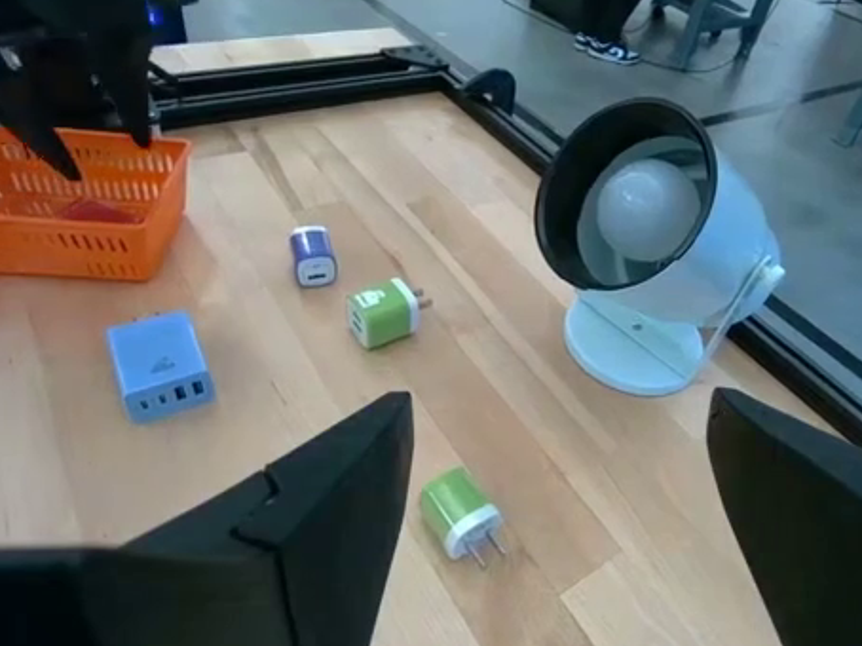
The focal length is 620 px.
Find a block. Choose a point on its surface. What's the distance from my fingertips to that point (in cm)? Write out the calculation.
Where the fingertips would meet: at (569, 418), depth ≈ 10.9 cm
Block: at (164, 380), depth ≈ 34.2 cm
Ahead = object depth - fingertip depth = 34.2 - 10.9 = 23.3 cm
Right of the fingertips ≈ -20.3 cm
Down from the fingertips ≈ 1.9 cm
Distance = √(ahead² + right² + down²) = √(23.3² + (-20.3)² + 1.9²) = 31.0 cm
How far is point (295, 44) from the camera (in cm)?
73.9
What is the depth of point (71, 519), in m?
0.30
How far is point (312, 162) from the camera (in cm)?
57.2
